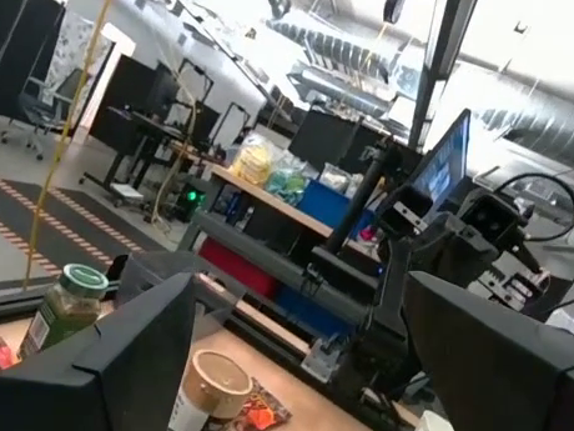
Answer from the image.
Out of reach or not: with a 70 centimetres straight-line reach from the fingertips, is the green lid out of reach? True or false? false
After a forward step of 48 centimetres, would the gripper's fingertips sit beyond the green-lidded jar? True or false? true
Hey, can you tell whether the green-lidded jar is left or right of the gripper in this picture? left
